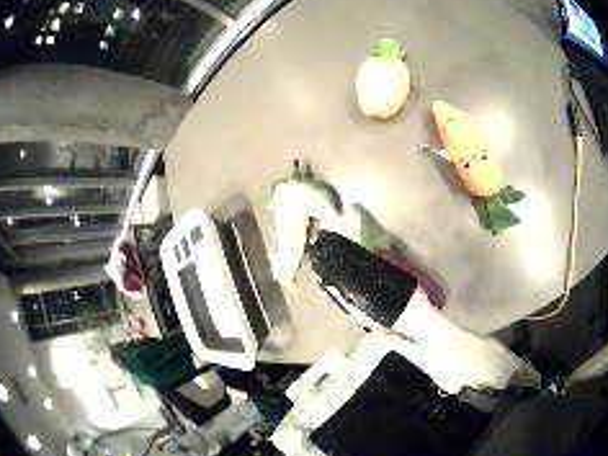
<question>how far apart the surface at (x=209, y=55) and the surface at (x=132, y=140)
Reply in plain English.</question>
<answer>Approximately 0.940m.</answer>
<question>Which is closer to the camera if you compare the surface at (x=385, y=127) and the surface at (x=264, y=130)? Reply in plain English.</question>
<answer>The surface at (x=385, y=127) is nearer.</answer>
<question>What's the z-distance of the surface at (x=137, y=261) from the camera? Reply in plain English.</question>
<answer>Approximately 1.229m.</answer>
